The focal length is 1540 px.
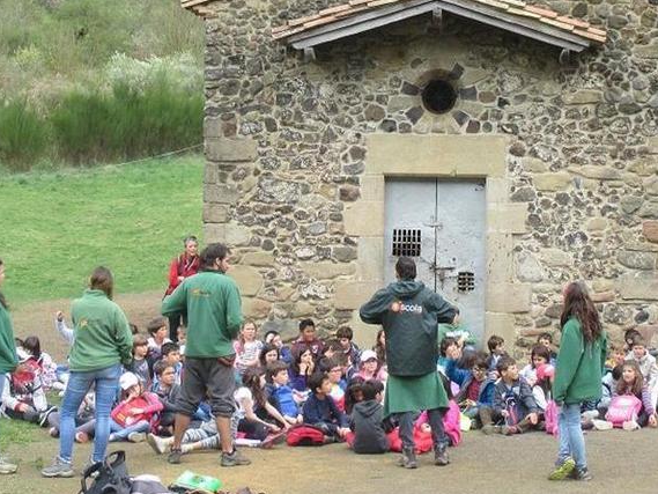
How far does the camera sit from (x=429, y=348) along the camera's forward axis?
11855 mm

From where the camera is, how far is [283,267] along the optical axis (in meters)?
17.1

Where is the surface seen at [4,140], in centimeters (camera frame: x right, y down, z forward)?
(-686, -225, 3269)

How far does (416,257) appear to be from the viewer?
17.2m

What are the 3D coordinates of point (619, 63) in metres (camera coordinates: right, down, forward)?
(3.16, -2.00, 16.76)

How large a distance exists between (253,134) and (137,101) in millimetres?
17229

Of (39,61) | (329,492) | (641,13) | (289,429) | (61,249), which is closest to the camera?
(329,492)

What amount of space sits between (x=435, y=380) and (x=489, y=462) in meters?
0.83

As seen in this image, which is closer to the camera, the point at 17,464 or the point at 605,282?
the point at 17,464

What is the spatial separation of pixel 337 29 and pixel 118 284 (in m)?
8.85

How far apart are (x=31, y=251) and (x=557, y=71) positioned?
39.9 ft

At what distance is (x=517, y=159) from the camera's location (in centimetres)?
1690

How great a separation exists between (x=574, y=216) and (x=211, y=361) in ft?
20.5

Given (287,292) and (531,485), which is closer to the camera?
(531,485)

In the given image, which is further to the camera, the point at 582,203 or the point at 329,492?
the point at 582,203

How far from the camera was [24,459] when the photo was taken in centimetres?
1216

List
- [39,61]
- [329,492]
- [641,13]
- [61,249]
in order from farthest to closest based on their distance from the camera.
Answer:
1. [39,61]
2. [61,249]
3. [641,13]
4. [329,492]

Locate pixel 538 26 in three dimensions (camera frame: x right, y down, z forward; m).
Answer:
(2.21, -2.34, 16.28)

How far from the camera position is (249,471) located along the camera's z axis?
11.6 meters

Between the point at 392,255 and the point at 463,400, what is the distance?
10.9 feet

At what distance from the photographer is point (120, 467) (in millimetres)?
10049

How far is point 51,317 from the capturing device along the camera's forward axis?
20913 millimetres

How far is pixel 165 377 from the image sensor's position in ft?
44.8
